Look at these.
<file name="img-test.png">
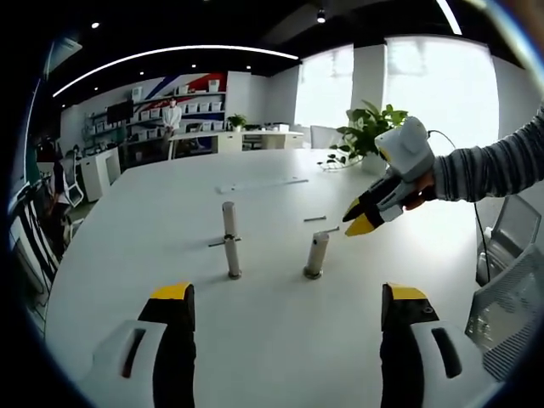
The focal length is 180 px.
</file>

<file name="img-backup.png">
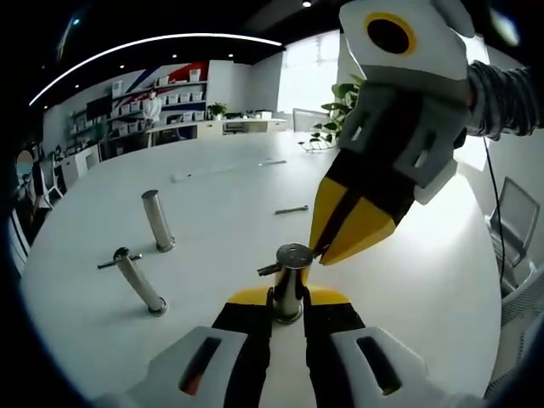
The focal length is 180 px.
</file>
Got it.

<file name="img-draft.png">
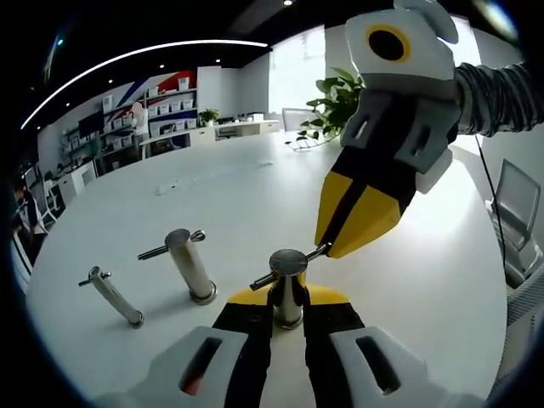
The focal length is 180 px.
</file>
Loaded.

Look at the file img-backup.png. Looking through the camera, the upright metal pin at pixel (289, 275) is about 9cm away.
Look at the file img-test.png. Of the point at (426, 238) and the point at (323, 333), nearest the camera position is the point at (323, 333).
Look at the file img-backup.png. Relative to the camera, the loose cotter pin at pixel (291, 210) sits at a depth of 26cm.
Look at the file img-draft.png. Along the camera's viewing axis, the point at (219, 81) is 415cm out.
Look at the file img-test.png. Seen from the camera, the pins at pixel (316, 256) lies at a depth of 22cm.
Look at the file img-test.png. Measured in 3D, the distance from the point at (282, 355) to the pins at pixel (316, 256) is 13cm.
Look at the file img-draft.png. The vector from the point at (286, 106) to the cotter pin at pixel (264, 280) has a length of 410cm.
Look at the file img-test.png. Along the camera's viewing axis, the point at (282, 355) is 13cm out.
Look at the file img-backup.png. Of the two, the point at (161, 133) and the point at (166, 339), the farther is the point at (161, 133).
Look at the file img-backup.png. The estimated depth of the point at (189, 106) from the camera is 390cm.
